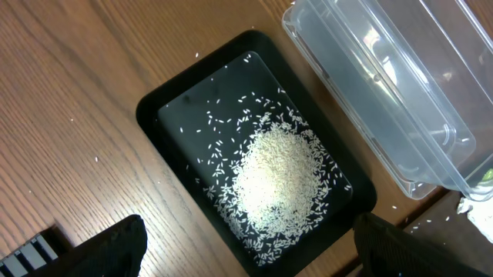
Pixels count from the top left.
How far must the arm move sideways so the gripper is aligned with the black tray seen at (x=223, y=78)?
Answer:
1.3 inches left
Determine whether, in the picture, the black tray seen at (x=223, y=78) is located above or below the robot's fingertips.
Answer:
above
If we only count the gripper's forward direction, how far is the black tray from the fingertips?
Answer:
10.3 inches
